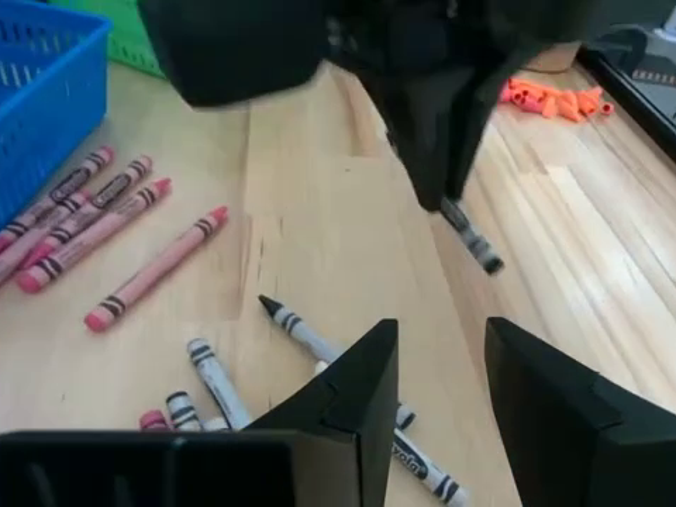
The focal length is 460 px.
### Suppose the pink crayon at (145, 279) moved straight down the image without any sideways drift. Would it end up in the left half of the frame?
yes

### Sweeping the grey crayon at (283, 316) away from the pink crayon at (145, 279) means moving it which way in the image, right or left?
right

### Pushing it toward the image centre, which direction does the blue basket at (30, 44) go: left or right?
right

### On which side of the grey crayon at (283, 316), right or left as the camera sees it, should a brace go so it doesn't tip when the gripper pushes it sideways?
left

